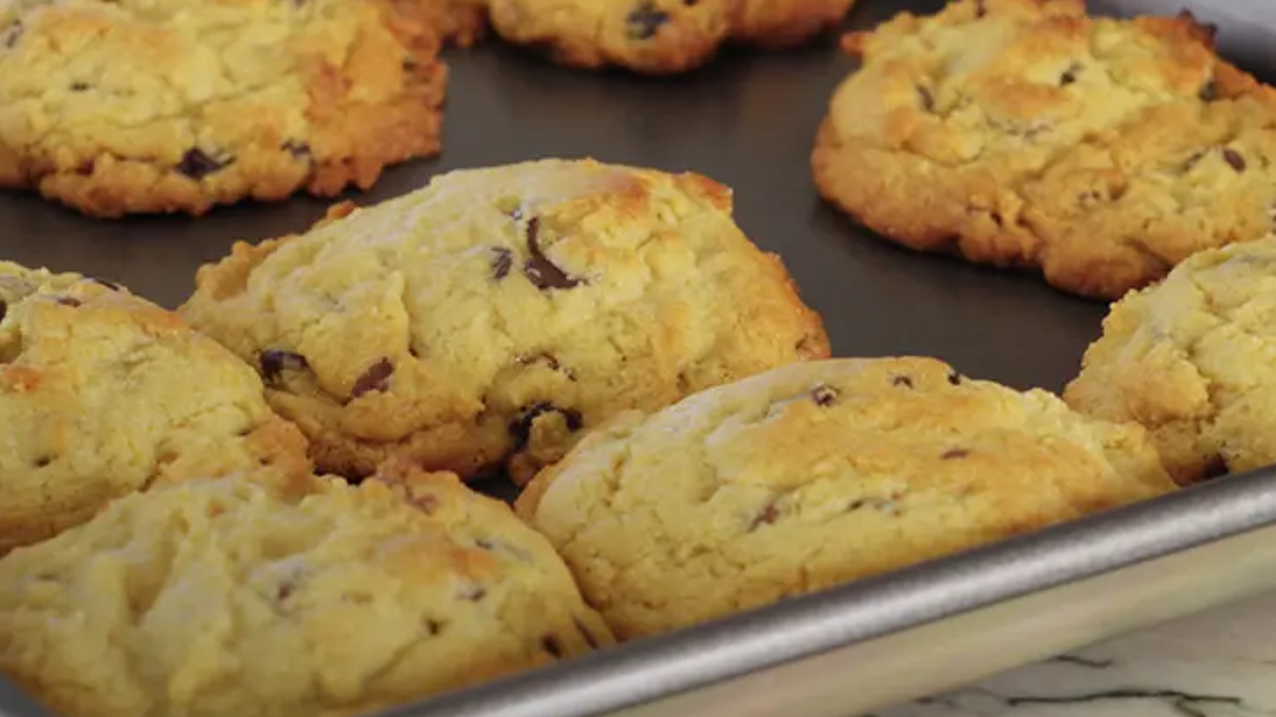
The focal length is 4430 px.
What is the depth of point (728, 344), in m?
0.652
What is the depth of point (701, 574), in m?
0.561
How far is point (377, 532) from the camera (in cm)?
54.6
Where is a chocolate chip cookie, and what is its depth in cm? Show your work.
Pixel: (821, 484)
Endpoints: (530, 521), (1143, 435)
Span in pixels = √((1143 - 530)² + (521 - 435)²) = 619 px
Real span ≈ 8.0 cm
Distance = focal length × real span / span in pixels = 4430 × 8.0 / 619 = 57.3 cm
